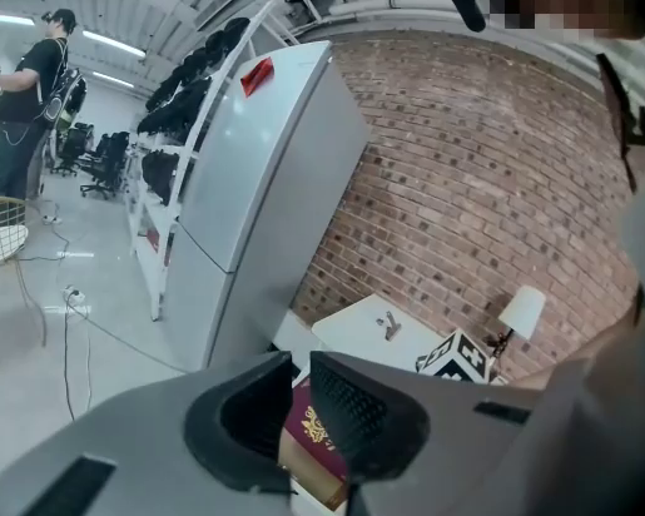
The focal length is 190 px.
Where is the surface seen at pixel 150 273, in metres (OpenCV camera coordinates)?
(-1.180, 0.110, 0.996)

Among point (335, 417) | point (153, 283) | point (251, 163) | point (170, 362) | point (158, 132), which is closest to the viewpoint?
point (335, 417)

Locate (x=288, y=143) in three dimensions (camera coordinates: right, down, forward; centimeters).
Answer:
(-9.8, -36.0, 53.0)

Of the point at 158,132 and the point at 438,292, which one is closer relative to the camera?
the point at 438,292

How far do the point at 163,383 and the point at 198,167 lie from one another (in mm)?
923

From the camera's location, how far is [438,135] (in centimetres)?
79.7

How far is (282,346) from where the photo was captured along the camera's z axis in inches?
44.84

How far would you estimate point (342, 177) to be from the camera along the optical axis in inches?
34.67

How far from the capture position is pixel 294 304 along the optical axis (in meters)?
1.17

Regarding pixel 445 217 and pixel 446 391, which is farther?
pixel 445 217

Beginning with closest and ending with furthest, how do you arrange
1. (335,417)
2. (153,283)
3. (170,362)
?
1. (335,417)
2. (170,362)
3. (153,283)

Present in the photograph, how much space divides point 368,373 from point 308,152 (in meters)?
0.69

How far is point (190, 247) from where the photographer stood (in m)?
0.68

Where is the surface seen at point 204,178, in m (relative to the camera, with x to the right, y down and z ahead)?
(-0.475, -0.332, 0.650)

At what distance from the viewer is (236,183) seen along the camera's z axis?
1.816 feet

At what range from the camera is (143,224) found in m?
1.34

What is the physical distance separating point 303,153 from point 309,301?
32.06 inches

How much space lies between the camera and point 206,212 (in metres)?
0.63

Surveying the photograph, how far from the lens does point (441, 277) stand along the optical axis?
81.1 centimetres

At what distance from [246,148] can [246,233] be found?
288 mm

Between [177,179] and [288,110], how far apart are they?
0.64 meters

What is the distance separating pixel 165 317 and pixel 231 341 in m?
0.48

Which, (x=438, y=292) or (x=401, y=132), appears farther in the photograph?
(x=401, y=132)
